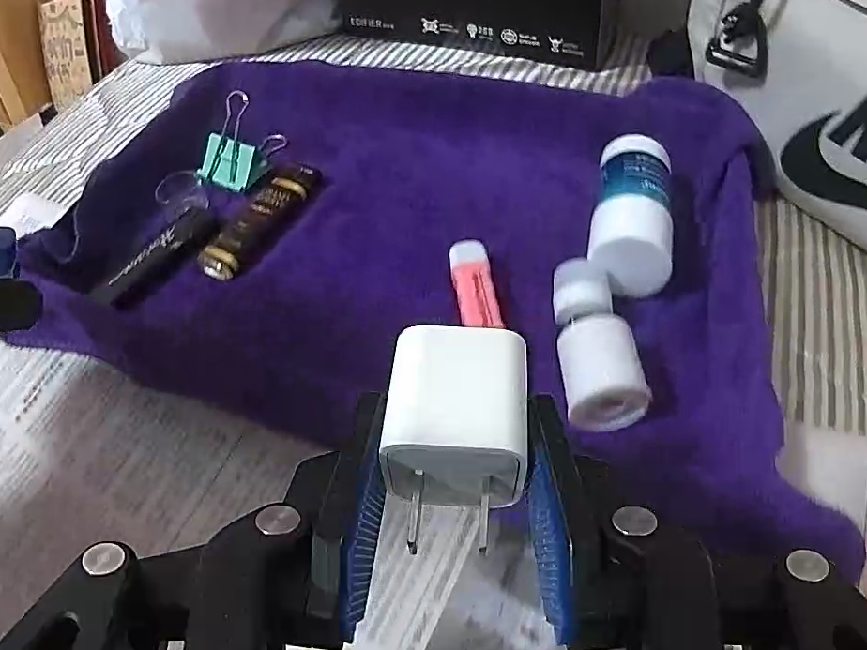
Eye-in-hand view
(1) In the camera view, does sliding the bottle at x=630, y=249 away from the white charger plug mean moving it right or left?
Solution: Right
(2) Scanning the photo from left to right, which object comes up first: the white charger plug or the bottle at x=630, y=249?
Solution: The white charger plug
